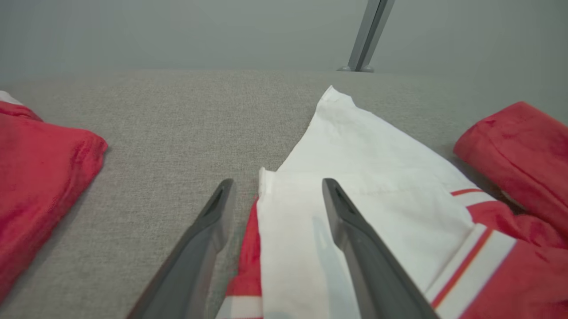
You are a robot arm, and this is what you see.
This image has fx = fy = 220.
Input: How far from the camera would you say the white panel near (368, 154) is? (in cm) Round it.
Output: 17 centimeters.
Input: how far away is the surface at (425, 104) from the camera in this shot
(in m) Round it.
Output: 0.26 meters.
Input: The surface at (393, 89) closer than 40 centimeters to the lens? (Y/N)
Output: Y.
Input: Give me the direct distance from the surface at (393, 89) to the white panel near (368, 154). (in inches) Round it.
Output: 6 inches.
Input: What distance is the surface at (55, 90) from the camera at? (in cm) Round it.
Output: 22 centimeters.
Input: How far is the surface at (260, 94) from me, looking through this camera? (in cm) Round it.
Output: 24 centimeters.
